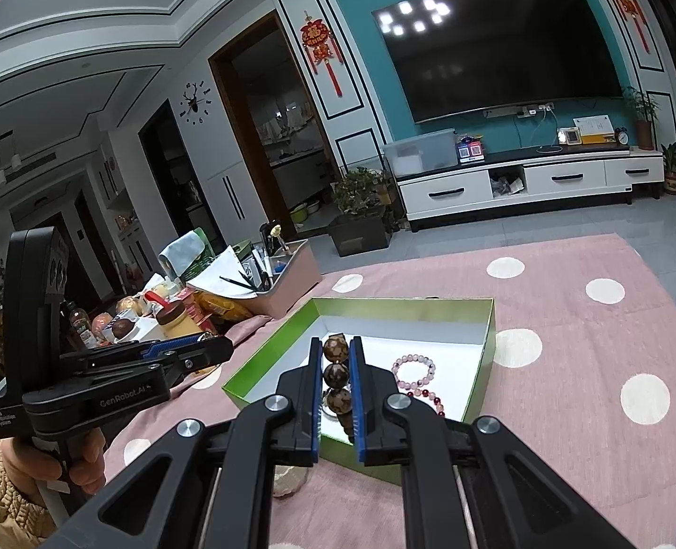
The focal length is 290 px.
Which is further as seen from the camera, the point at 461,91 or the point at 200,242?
the point at 461,91

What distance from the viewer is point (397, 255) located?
1.765 m

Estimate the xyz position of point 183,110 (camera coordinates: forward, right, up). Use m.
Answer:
(2.521, -1.713, 1.821)

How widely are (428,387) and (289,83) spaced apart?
4.420 metres

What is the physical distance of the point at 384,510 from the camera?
0.194m

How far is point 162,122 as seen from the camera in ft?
9.781

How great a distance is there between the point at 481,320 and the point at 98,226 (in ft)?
17.350

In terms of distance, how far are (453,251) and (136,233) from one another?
3949mm

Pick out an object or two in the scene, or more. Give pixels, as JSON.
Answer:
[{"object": "brown wooden bead bracelet", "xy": [334, 373]}]

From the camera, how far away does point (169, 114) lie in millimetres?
2632

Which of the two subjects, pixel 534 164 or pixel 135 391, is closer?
pixel 135 391

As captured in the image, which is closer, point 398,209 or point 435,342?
point 435,342

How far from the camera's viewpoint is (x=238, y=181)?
274.1cm

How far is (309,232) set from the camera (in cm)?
294.6

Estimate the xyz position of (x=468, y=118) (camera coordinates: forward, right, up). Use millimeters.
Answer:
(1670, 912, 1088)

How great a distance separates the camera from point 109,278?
3736 mm

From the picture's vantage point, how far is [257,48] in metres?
2.360

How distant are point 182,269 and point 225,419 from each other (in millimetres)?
455
